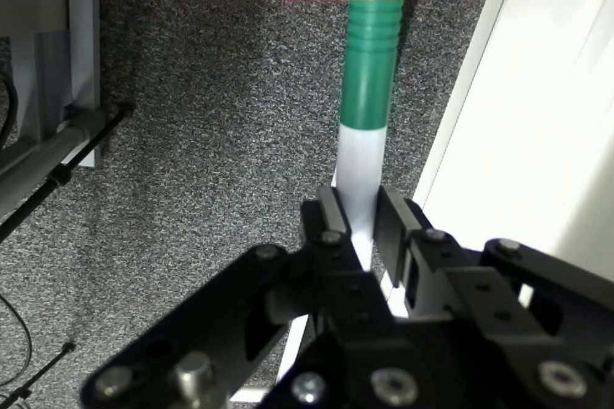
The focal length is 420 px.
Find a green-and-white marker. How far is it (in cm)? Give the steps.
Location: (368, 94)
Endpoints: (340, 131), (385, 134)
Size in pixels = √((385 − 340)² + (134 − 131)²) = 45 px
Physical size ≈ 1.7 cm
Depth = focal length × physical size / size in pixels = 420 × 1.7 / 45 = 15.9 cm
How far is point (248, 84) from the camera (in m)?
0.906
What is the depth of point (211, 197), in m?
1.003
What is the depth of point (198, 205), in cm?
100.6
